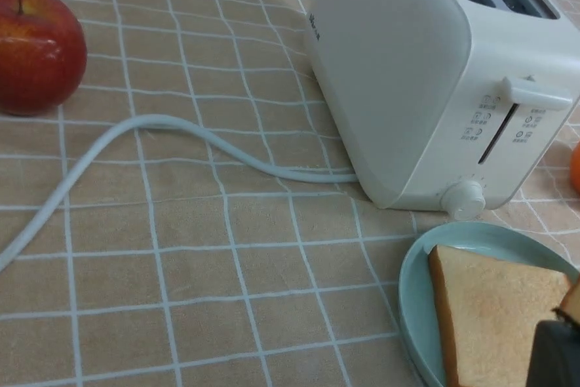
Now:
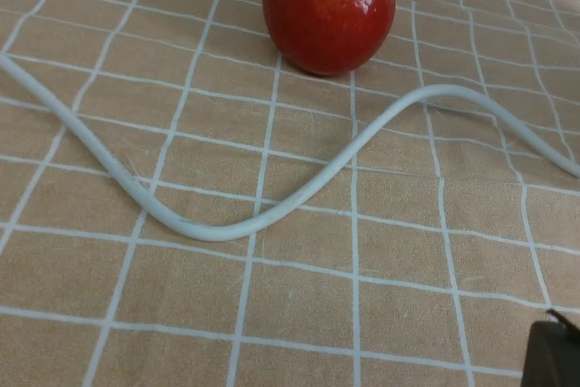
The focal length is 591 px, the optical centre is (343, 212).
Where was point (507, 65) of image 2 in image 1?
[215, 73]
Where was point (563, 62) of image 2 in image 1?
[266, 62]
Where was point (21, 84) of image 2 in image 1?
out of view
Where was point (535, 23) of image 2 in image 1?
[242, 22]
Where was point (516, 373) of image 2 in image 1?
[216, 359]
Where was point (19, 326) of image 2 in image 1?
out of view
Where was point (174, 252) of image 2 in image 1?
out of view
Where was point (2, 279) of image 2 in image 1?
out of view
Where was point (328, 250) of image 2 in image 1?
[46, 294]
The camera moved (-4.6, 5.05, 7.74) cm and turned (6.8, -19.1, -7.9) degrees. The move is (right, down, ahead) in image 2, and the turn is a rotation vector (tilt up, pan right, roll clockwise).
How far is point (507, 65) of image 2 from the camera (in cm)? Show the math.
Same point in image 1: (215, 73)
Lens distortion: small
Corrected for the turn = (215, 73) rotated by (-6.8, 19.1, 7.9) degrees = (429, 145)
Shift in y = 145 − 65 = 80 px
Pixels from centre = 145 − 212 = -67 px
Depth = (focal length × move down − pixels from centre × move ahead) / shift = (591 × 5.05 − (-67) × 7.74) / 80 = (2984.55 − (-518.58)) / 80 = 3503.13 / 80 = 43.8 cm
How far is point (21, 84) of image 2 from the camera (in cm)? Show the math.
Same point in image 1: out of view, so can't triangulate
Depth by eye ≈ 26.6 cm
